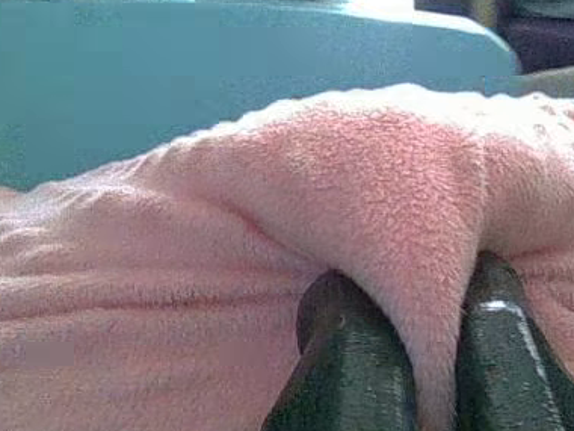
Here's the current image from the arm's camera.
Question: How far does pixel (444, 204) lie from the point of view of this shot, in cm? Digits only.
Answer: 7.7

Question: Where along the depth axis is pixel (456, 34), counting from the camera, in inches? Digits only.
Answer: 13.0

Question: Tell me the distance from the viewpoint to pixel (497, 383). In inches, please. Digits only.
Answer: 2.4

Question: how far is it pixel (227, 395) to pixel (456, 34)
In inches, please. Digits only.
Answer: 11.2

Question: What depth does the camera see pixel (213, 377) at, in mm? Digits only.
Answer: 103

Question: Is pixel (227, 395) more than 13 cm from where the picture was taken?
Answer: no

